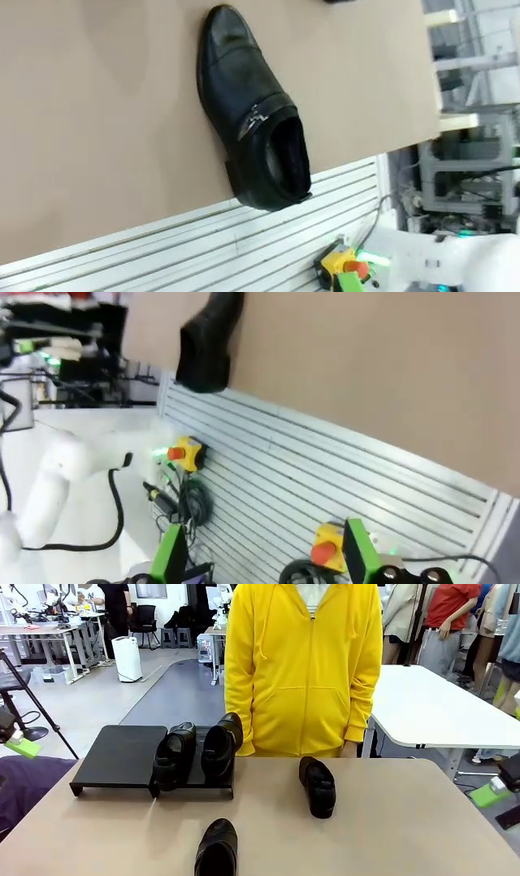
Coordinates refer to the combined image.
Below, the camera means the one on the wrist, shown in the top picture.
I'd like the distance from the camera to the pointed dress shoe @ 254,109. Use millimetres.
481 millimetres
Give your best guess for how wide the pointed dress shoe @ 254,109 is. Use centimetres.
10.4 centimetres
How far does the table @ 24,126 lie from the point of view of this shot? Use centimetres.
38.8 centimetres
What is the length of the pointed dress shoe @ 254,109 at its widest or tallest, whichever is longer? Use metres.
0.269 metres
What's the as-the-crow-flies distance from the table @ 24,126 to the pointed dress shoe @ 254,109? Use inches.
10.3 inches
